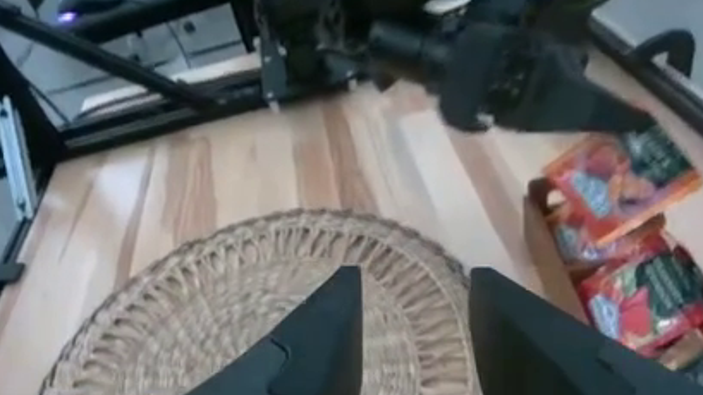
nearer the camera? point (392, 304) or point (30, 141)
point (392, 304)
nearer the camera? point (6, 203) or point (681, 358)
point (681, 358)
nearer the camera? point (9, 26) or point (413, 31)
point (413, 31)
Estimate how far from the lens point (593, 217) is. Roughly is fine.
400 millimeters
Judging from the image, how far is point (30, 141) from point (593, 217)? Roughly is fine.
665 millimeters
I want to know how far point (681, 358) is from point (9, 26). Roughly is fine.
703 millimeters
